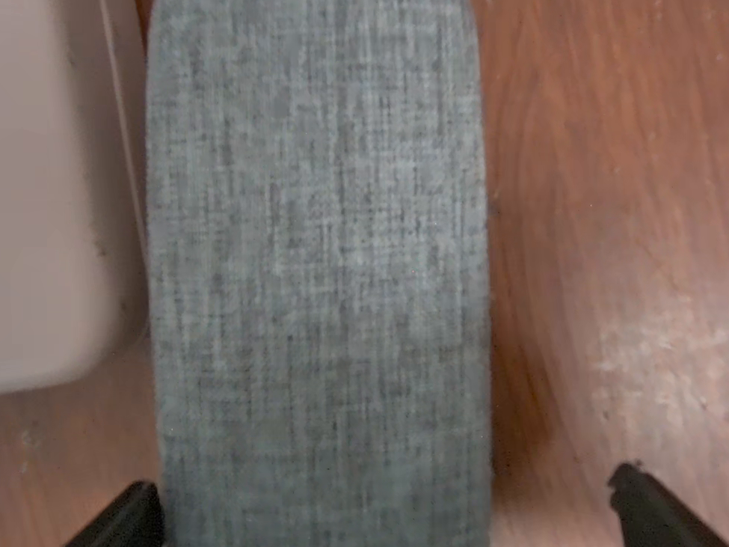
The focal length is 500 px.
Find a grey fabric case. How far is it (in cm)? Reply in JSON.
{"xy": [317, 212], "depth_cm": 8.2}
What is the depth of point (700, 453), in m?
0.114
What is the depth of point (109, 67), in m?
0.101
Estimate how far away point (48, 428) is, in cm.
12.6
